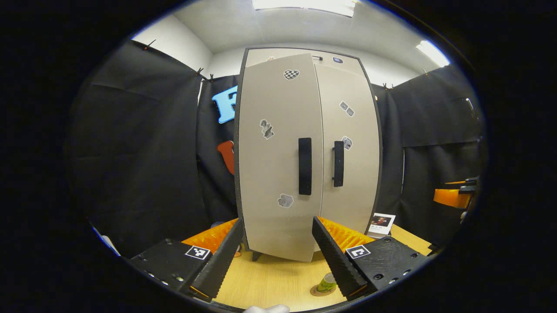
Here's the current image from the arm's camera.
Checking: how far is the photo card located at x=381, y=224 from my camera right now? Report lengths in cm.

Approximately 51.2 cm

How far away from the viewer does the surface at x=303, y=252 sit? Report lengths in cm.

Approximately 35.2 cm

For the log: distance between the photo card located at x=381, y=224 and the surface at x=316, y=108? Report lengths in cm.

Approximately 71.1 cm

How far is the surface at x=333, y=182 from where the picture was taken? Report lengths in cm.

Approximately 35.1 cm

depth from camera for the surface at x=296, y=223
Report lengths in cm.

Approximately 36.1 cm

